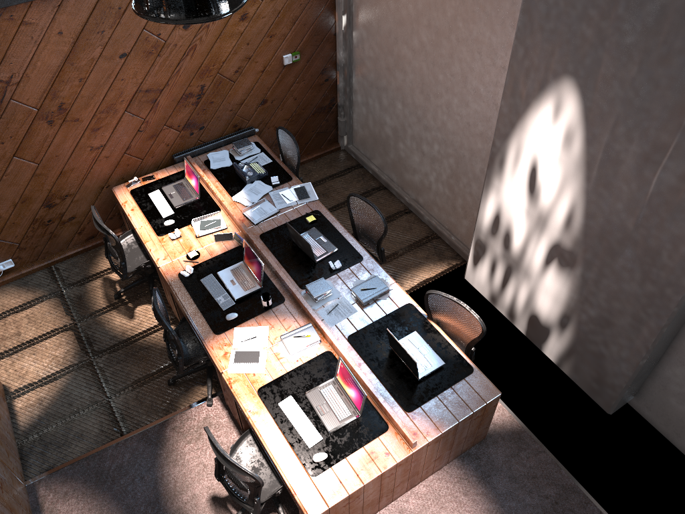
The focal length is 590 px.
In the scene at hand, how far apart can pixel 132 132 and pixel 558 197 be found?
426 cm

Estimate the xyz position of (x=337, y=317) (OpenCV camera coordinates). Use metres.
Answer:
(-0.04, 0.52, 5.11)

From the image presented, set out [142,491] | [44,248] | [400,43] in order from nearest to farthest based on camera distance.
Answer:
[142,491] < [400,43] < [44,248]

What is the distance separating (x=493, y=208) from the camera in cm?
532

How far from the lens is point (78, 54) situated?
5.41 metres

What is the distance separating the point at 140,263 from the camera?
593 cm

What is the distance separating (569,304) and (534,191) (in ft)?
3.30

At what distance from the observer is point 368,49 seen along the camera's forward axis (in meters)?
6.58

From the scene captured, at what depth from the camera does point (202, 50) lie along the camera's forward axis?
19.9ft

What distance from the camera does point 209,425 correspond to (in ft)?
17.1

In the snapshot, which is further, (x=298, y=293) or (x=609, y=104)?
(x=298, y=293)

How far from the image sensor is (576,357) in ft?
17.0

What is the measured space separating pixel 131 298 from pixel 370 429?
3167mm

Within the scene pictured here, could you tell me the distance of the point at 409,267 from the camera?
6500 mm

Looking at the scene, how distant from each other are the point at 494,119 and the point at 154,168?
3689mm

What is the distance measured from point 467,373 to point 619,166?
190 centimetres

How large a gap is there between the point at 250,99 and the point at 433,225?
100 inches

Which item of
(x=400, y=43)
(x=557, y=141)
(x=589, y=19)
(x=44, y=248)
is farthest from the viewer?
(x=44, y=248)

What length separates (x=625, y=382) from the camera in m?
4.79

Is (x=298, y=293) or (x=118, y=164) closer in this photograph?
(x=298, y=293)

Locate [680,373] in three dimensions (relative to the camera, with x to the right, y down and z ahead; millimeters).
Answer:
(2674, 923, 4690)

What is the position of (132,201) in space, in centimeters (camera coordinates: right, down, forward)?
(-218, -57, 617)

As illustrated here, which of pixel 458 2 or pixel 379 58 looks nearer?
pixel 458 2
